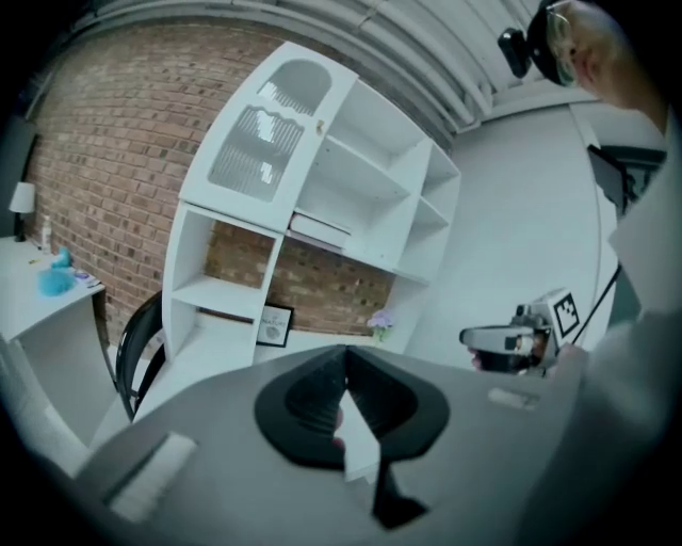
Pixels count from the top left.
1. How much distance separates the camera from the point near 320,227 in centimetres?
46.2 centimeters
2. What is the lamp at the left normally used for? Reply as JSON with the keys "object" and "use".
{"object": "lamp", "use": "giving light"}
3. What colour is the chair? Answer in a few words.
Black
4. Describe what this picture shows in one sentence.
A fisheye view past a dark gripper shows a room with a tall white shelving cabinet against a brick wall, a desk with a lamp on the left, and a person partly visible on the right holding a gripper device.
5. How far does the camera sit from the surface at 215,367 in centimetres?
44.2 centimeters
6. Looking at this photo, would you say the surface at 261,197 is nearer to the camera than the surface at 224,336? Reply YES or NO.
YES
